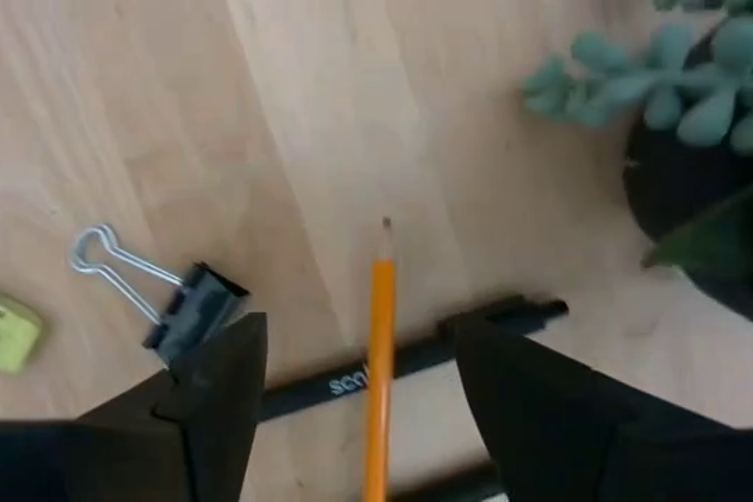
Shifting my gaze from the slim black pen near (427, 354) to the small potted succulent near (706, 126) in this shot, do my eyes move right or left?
right
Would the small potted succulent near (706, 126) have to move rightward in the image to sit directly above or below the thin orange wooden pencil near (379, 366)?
no
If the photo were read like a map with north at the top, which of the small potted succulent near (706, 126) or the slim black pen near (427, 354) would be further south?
the slim black pen
